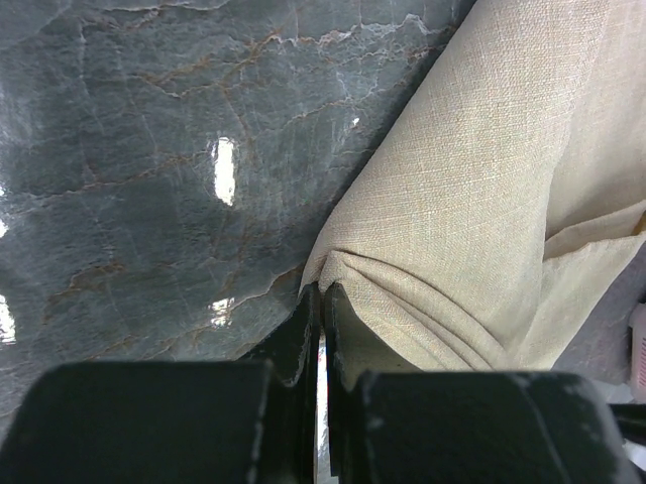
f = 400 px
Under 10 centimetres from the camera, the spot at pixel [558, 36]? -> no
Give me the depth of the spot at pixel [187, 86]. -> 11.1 centimetres
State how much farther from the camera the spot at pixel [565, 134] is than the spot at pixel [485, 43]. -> 2.7 centimetres
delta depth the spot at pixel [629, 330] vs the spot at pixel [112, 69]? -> 33.3 centimetres
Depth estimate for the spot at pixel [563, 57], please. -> 14.5 centimetres
